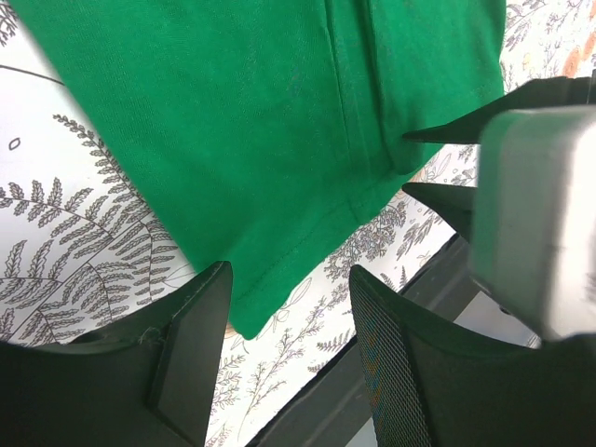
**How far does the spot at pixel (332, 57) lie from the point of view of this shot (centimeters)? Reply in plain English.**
The camera is 16.8 cm from the spot at pixel (332, 57).

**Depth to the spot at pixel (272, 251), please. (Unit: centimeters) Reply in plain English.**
Looks like 19.0 cm.

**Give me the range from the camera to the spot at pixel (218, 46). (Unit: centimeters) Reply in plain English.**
Depth: 13.8 cm.

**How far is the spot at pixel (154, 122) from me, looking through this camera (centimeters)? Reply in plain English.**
The depth is 13.4 cm.

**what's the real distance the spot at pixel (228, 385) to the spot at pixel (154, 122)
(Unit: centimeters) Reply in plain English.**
Close to 15.9 cm.

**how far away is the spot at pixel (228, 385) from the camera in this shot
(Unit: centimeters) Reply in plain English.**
It's 21.9 cm away.

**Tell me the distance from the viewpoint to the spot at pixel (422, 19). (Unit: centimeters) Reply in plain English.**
The camera is 19.8 cm from the spot at pixel (422, 19).

